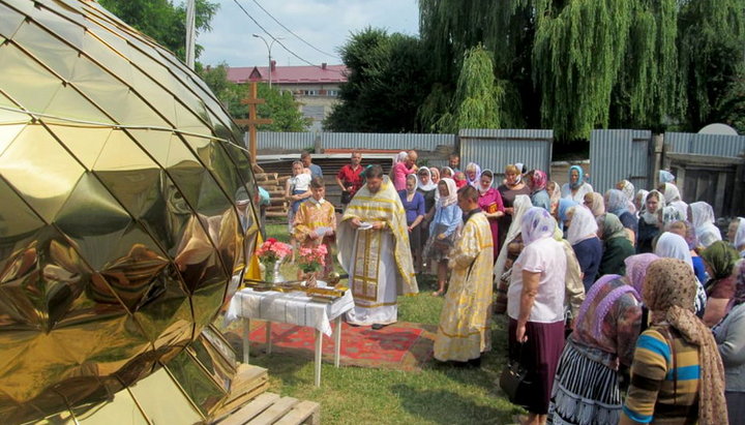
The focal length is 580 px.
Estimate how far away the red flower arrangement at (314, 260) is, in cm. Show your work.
Edges: (297, 258), (326, 258)
Real size ~ 28.8 cm
Size in pixels = 326 - 297 = 29 px
Depth = focal length * real size / size in pixels = 580 * 28.8 / 29 = 576.0 cm
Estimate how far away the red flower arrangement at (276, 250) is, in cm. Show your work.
Edges: (256, 251), (291, 251)
Real size ~ 35.3 cm
Size in pixels = 291 - 256 = 35 px
Depth = focal length * real size / size in pixels = 580 * 35.3 / 35 = 585.0 cm
